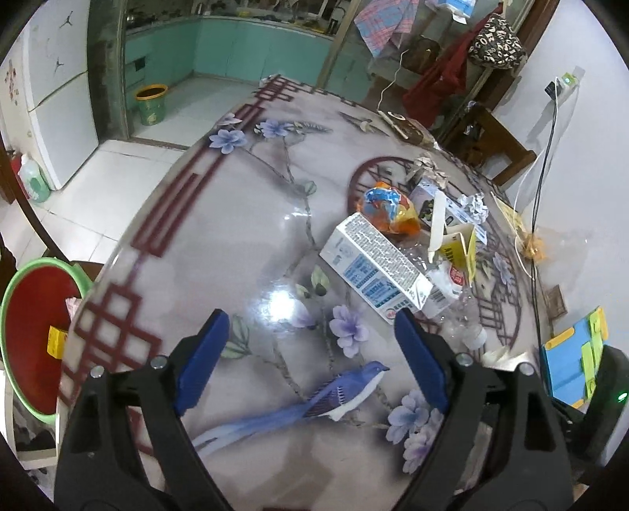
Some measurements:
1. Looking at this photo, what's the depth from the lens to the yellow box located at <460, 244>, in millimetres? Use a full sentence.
Seen from the camera, the yellow box located at <460, 244> lies at a depth of 229 mm.
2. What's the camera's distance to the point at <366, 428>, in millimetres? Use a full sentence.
From the viewpoint of this photo, the point at <366, 428> is 173 mm away.
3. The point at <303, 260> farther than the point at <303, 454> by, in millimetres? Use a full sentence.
Along the viewing axis, the point at <303, 260> lies beyond the point at <303, 454> by 107 mm.
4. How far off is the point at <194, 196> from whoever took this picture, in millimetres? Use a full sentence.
Relative to the camera, the point at <194, 196> sits at a depth of 252 mm.
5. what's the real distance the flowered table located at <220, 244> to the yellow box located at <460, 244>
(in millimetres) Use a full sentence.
The distance separating the flowered table located at <220, 244> and the yellow box located at <460, 244> is roughly 254 mm.
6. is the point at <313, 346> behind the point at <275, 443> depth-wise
yes
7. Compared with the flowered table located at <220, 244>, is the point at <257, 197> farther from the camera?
yes
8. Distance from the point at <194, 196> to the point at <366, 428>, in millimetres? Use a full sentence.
From the point at <366, 428> to the point at <194, 196> it is 304 mm.
